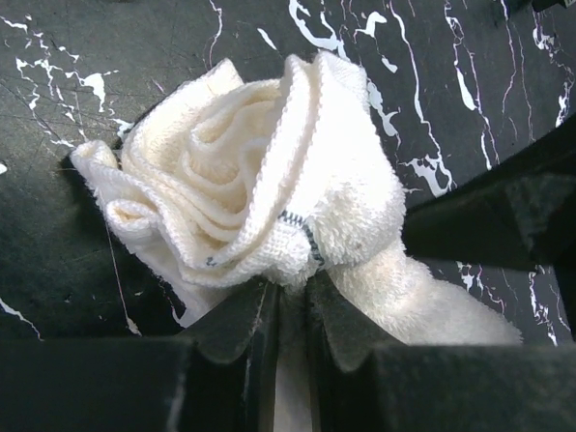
the surface at (37, 330) camera distance - 12.2 cm.
distance between the surface at (244, 349) and the surface at (238, 229) - 3.8 cm.
the surface at (419, 339) depth - 13.6 cm.
straight-line distance the surface at (112, 114) to the surface at (37, 330) - 6.8 cm.
estimated 3D distance, the surface at (211, 103) to the surface at (308, 217) - 6.3 cm.
farthest of the surface at (238, 229) and the surface at (211, 103) - The surface at (211, 103).
